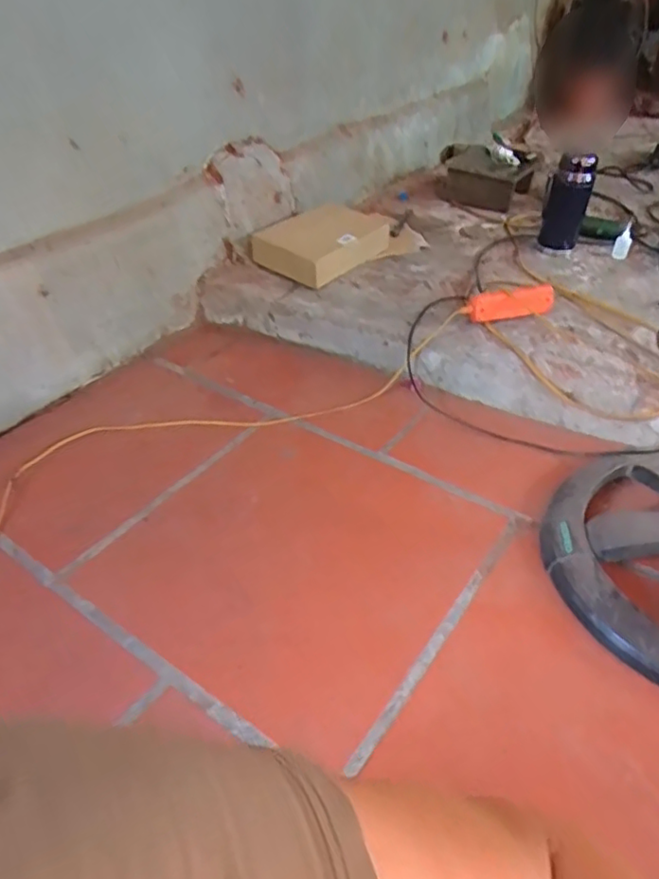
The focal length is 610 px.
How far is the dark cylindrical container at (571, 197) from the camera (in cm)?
159.1
